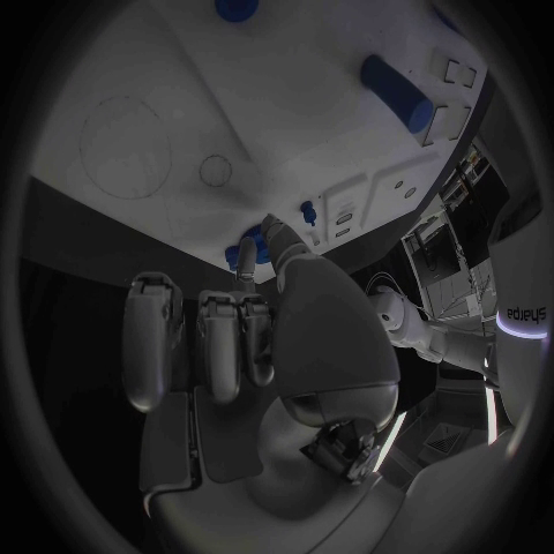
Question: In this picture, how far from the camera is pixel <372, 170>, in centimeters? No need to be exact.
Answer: I'd say 13 centimeters.

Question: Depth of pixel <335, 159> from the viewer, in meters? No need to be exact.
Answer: Looks like 0.11 meters.

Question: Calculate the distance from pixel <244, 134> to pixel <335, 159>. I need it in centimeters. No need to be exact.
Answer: I get 9 centimeters.

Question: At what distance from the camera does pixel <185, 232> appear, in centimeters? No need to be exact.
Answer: I'd say 14 centimeters.

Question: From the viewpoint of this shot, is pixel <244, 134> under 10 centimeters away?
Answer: Yes.

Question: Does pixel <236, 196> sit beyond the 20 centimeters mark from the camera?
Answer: No.

